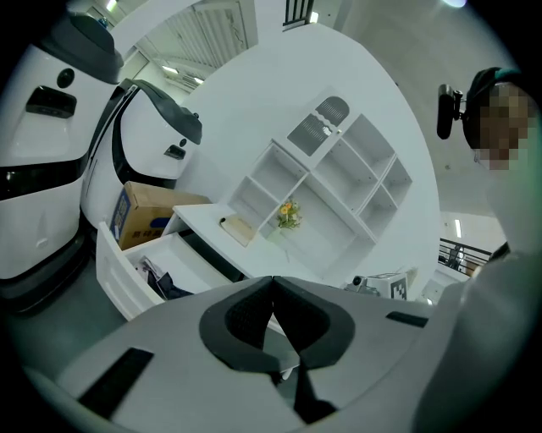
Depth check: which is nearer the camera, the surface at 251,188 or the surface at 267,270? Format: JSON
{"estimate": "surface at 267,270"}
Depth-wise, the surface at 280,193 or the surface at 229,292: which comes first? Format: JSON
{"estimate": "surface at 229,292"}
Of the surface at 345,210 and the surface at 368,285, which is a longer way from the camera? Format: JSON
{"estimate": "surface at 345,210"}
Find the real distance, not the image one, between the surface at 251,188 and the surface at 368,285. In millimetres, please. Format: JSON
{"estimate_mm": 948}
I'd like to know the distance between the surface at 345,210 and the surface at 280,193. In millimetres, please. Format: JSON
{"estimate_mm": 500}
